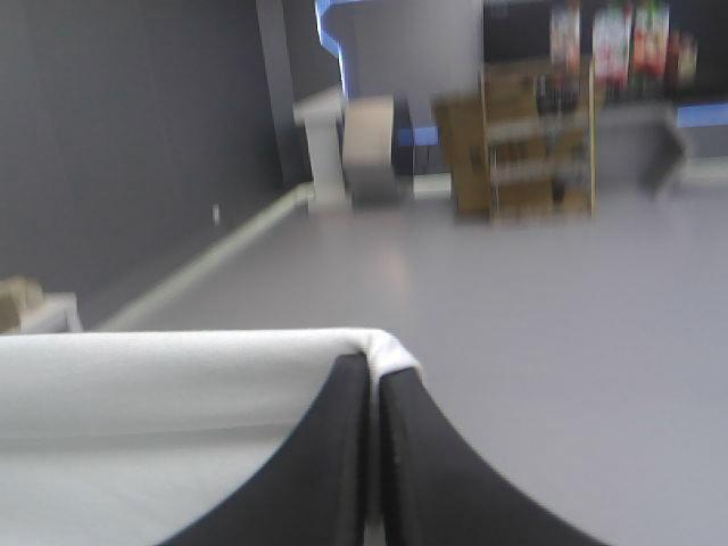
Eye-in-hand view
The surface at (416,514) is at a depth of 6.6cm.
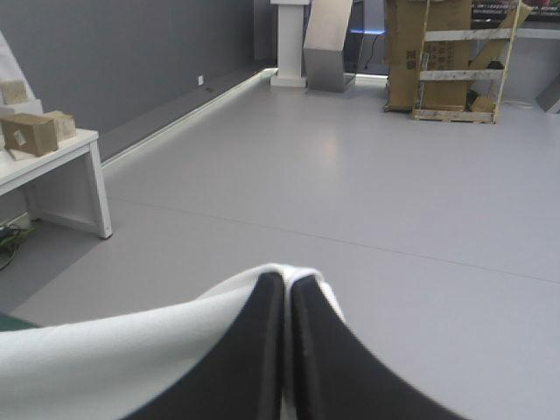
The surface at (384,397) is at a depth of 6.8cm.
